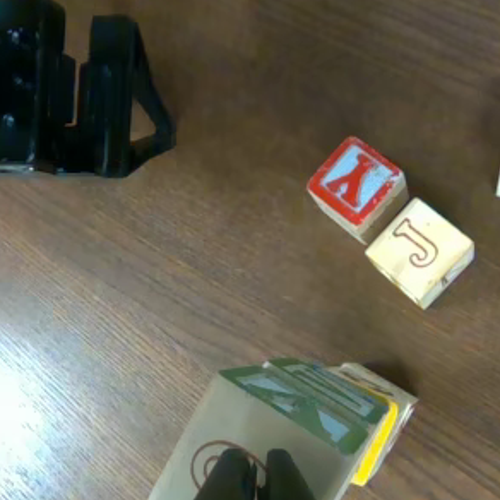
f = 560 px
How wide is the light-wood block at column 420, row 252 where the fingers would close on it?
Maybe 0.032 m.
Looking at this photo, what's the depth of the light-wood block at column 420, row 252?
Estimated at 0.217 m.
